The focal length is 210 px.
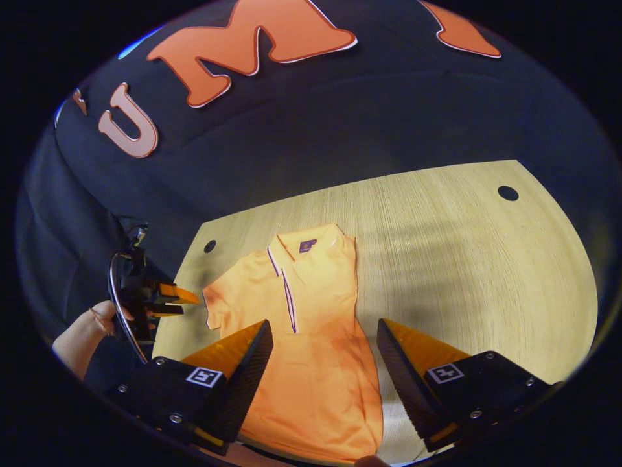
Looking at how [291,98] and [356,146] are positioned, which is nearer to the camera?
[291,98]

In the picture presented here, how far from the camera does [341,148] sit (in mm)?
433

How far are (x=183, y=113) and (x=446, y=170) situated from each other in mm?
679

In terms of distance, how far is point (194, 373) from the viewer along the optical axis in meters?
0.062

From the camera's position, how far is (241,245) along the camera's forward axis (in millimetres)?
559

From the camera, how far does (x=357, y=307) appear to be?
32.1cm

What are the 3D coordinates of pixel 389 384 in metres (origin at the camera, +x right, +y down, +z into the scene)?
(0.111, 0.248, 0.209)

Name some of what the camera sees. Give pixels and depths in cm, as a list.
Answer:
- bare wooden table [473,259]: 28.1 cm

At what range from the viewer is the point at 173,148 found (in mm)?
434

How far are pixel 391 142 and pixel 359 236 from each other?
25.1 centimetres

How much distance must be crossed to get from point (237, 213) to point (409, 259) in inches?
22.64

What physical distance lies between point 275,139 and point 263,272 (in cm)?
33.9

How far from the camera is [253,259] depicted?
485 millimetres

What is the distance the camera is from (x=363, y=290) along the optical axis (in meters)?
0.340

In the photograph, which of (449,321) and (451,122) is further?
(451,122)

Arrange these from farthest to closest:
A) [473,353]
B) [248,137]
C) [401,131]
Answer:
[248,137]
[401,131]
[473,353]

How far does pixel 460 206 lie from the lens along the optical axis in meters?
0.361

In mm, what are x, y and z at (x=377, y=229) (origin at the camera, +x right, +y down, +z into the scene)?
(138, -10, 416)
